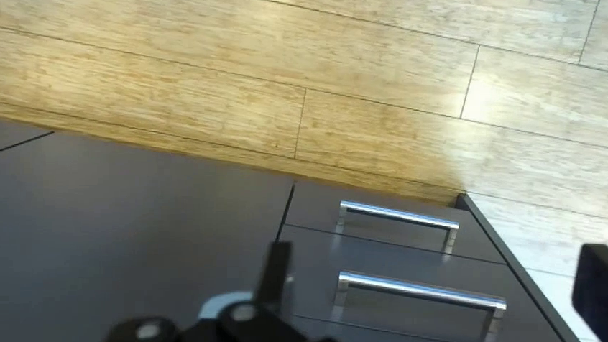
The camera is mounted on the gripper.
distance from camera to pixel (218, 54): 99 centimetres
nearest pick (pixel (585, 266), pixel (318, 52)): pixel (585, 266)
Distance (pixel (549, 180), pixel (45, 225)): 87 centimetres
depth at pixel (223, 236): 63 centimetres
